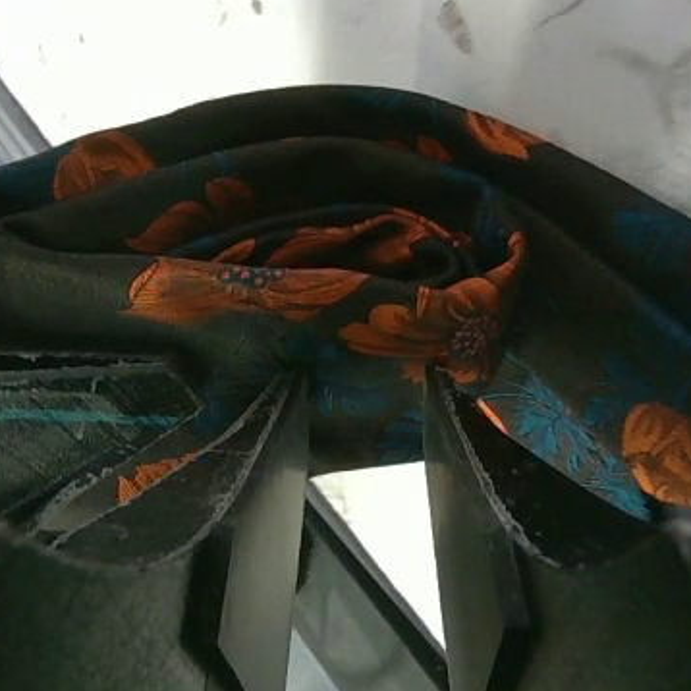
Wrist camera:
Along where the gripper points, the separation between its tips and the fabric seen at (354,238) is 17 millimetres.
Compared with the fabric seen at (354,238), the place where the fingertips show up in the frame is lower.
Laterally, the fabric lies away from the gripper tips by 2 millimetres left.
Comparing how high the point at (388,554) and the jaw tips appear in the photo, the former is lower.
